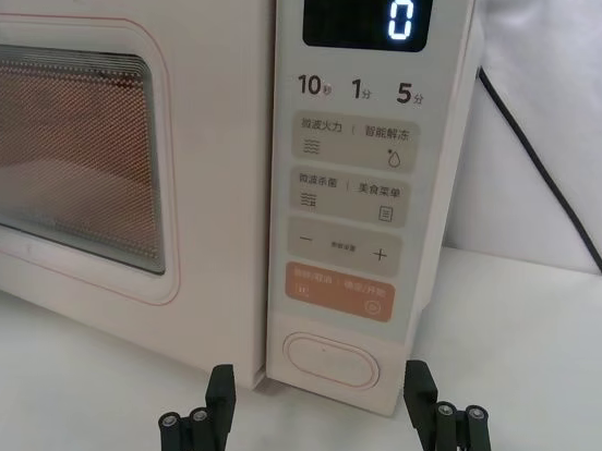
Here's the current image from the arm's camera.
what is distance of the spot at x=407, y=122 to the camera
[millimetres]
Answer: I'd estimate 183 millimetres.
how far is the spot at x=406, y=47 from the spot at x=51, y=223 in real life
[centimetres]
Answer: Around 26.5 centimetres.
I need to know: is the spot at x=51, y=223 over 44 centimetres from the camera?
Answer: No.
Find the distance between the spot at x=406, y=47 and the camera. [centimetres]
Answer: Its depth is about 17.4 centimetres.
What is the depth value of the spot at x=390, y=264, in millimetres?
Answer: Around 209 millimetres.
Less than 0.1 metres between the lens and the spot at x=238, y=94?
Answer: No.
